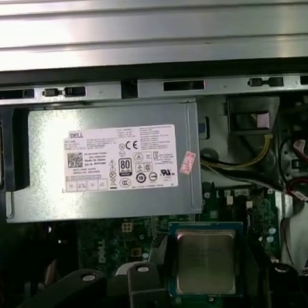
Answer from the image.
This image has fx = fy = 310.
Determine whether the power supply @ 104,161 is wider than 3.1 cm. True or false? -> True
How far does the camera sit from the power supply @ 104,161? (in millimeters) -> 209 mm
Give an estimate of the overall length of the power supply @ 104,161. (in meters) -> 0.107 m
